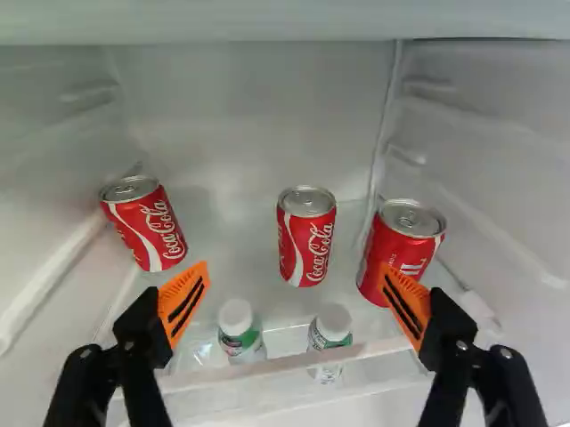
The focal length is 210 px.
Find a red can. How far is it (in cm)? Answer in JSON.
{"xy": [305, 237], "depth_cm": 20.3}
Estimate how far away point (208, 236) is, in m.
0.408
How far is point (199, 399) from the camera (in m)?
0.305
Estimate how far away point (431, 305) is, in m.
0.117
